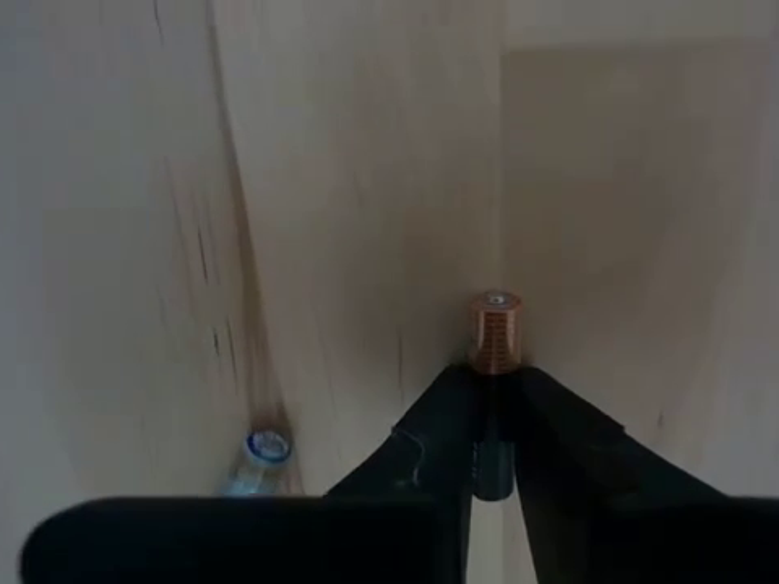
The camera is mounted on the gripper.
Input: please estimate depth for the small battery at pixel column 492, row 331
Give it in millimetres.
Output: 97
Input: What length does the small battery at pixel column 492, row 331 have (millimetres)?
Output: 16
